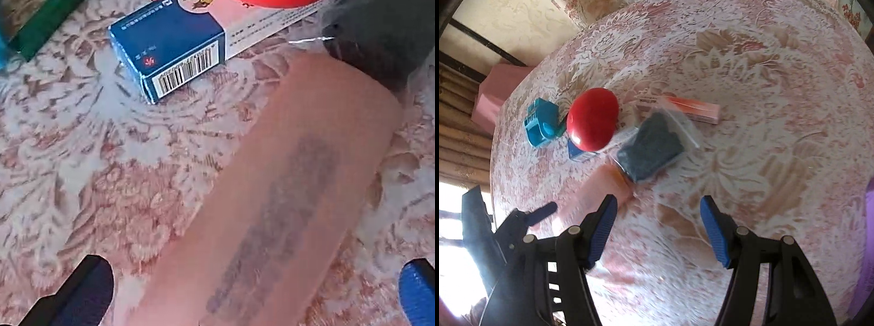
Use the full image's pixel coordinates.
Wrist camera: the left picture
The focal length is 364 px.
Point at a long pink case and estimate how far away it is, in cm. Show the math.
Pixel: (255, 246)
Endpoints: (201, 206), (322, 281)
Size in pixels = √((322 - 201)² + (281 - 206)²) = 142 px
Actual size ≈ 4.5 cm
Distance from the camera = focal length × actual size / size in pixels = 364 × 4.5 / 142 = 11.5 cm
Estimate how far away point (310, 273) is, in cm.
10.7
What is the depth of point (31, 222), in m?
0.131
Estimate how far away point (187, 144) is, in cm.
14.6
